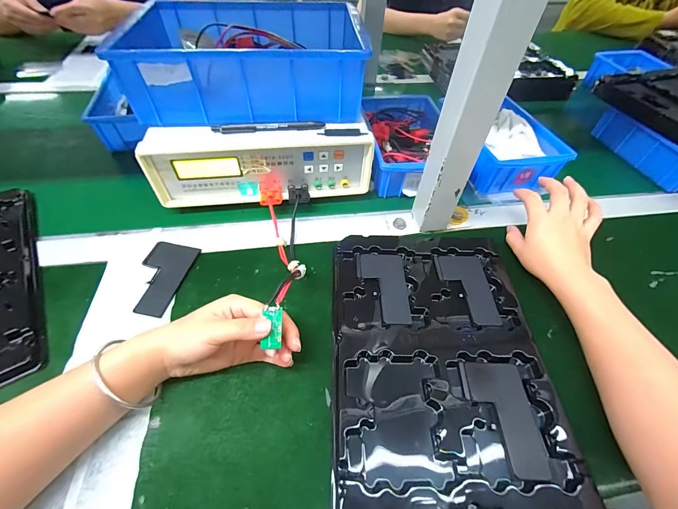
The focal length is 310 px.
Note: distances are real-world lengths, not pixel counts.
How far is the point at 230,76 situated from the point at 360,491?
436 millimetres

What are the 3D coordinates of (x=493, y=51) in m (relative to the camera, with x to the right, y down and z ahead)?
(0.127, -0.166, 0.255)

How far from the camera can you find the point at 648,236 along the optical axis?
0.449m

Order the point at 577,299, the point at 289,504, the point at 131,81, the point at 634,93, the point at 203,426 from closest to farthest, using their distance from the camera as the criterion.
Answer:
the point at 289,504 → the point at 203,426 → the point at 577,299 → the point at 131,81 → the point at 634,93

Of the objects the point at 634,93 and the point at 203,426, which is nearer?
the point at 203,426

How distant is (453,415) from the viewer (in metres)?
0.287

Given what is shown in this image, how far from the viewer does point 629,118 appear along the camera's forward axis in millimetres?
549

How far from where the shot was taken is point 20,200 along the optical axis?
0.447 m

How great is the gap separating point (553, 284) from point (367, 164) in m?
0.262

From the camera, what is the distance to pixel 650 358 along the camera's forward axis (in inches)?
10.02

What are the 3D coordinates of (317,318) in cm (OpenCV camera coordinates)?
(-2.4, 7.2, 34.9)

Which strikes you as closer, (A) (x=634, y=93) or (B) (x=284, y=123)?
(B) (x=284, y=123)

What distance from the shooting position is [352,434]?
27.4 centimetres

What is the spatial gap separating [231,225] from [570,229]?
42.2 cm

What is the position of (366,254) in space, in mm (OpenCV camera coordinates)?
(36, 0, 406)

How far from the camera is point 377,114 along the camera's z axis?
527mm

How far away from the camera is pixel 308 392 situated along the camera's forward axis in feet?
0.991

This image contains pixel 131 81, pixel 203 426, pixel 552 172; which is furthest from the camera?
pixel 552 172

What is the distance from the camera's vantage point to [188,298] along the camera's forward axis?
36.4 centimetres

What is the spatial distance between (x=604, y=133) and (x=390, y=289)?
0.563 m

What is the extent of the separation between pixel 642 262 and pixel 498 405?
321mm

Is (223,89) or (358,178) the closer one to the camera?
(223,89)

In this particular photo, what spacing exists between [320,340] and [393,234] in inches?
7.18
